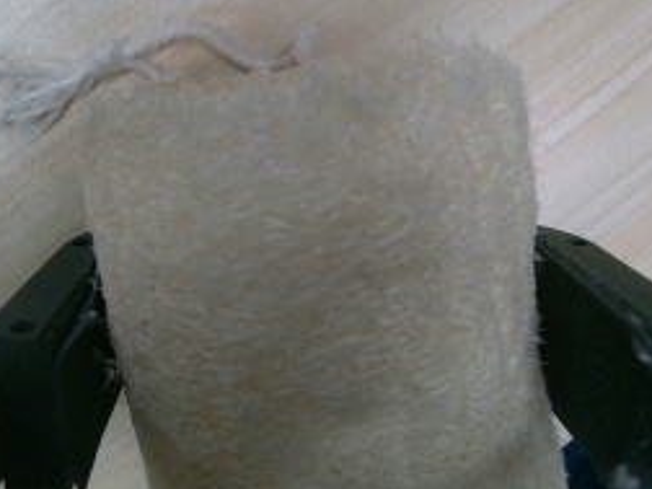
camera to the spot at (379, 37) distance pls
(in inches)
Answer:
4.4 in
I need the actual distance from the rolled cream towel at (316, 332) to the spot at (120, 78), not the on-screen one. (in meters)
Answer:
0.061 m
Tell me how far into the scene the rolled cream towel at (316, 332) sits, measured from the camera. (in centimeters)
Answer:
6.8 cm
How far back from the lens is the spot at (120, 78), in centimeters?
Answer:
9.7 cm
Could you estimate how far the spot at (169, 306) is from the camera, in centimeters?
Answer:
6.8 cm
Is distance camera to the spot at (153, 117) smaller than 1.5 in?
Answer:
no
